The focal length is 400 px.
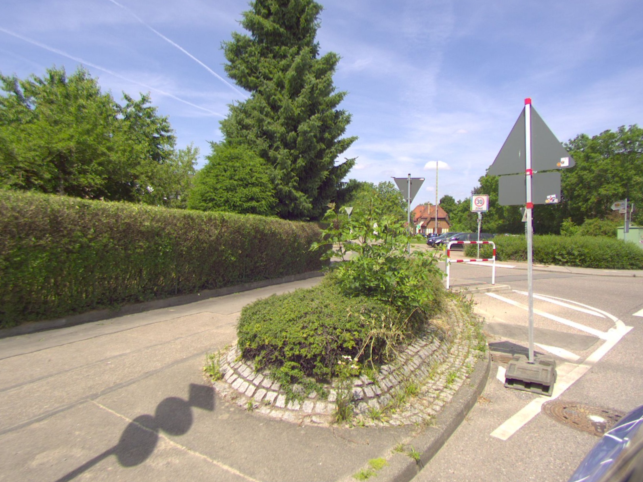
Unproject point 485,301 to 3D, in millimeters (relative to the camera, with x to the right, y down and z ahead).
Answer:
(3828, 1350, 9693)

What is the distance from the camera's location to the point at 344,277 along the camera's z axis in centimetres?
428

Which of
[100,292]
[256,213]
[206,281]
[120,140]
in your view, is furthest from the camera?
[120,140]

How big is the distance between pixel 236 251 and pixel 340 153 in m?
7.21

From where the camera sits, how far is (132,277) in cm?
622

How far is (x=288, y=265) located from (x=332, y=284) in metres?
5.84

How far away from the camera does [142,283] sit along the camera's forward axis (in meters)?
6.63

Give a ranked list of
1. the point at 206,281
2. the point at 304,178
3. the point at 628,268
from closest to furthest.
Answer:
the point at 206,281 < the point at 304,178 < the point at 628,268

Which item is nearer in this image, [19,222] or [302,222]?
[19,222]

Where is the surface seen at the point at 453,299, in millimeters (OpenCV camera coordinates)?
(2846, 1216, 8905)

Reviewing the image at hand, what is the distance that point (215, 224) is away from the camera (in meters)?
7.97

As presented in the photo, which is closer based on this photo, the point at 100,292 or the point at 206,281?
the point at 100,292

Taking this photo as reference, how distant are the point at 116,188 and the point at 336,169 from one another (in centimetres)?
1276

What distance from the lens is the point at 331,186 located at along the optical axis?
12452mm

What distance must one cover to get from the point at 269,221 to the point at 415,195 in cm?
429

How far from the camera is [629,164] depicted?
162ft

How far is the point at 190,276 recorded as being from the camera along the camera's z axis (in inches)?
293

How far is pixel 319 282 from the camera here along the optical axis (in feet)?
16.6

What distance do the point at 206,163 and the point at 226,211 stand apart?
158 centimetres

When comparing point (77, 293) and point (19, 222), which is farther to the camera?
point (77, 293)

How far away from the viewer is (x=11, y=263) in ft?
15.2

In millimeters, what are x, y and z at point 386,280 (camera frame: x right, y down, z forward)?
(676, 404, 4312)

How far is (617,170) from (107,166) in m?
56.1
